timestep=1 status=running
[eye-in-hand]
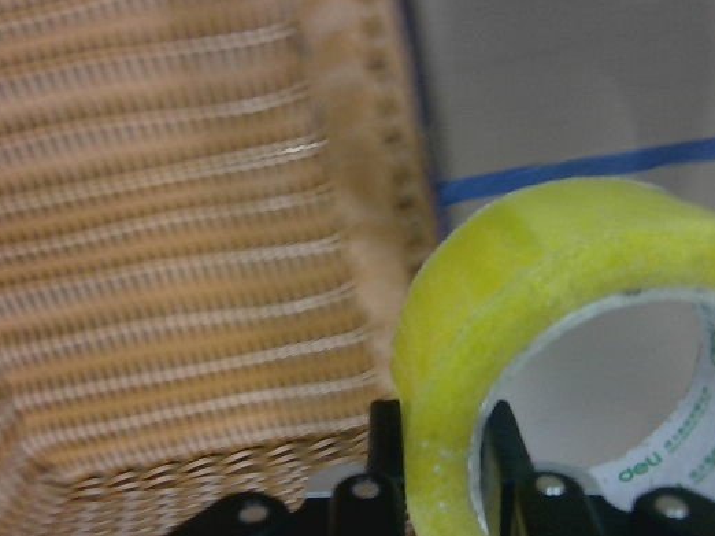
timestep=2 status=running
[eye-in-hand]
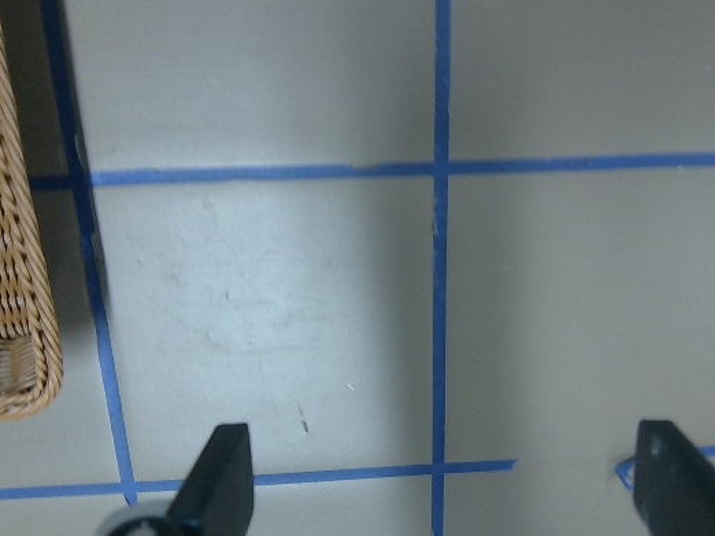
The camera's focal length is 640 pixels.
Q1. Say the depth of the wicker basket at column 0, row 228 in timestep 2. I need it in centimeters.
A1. 41.1 centimetres.

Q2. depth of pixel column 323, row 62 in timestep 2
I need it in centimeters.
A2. 41.2 centimetres.

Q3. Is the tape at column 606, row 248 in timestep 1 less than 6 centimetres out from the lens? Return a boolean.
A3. False

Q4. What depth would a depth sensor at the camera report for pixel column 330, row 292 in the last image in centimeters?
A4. 45.5 centimetres.

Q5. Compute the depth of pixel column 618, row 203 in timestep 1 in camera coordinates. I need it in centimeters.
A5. 13.8 centimetres.

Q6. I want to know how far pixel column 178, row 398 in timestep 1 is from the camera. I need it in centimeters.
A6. 28.8 centimetres.

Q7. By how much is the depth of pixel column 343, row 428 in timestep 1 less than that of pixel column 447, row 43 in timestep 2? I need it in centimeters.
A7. 12.0 centimetres.

